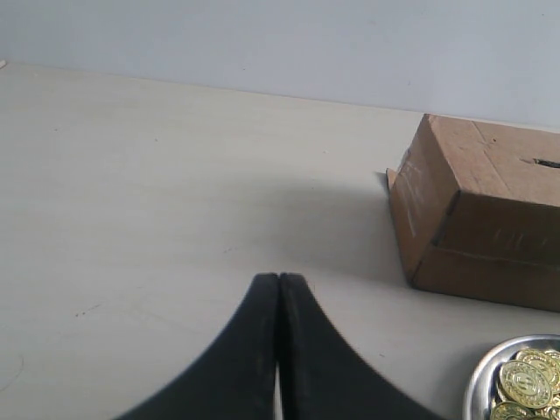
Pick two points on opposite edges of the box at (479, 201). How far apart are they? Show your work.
True size: about 16.3 cm
Edge pixels: (465, 296), (491, 123)
Apparent size = sqrt((491 - 465)^2 + (296 - 123)^2) = 175 px
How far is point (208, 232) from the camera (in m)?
0.395
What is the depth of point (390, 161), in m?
0.545
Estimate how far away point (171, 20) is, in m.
0.607
